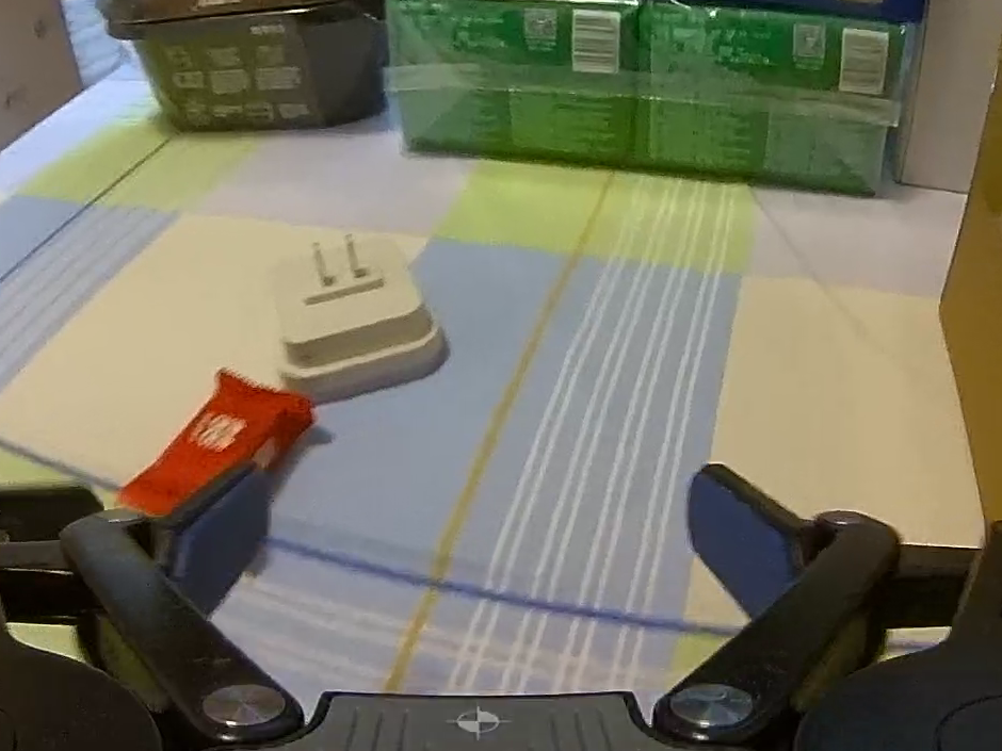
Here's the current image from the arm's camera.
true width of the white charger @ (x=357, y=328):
5.3 cm.
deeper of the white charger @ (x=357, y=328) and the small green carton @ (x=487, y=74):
The small green carton.
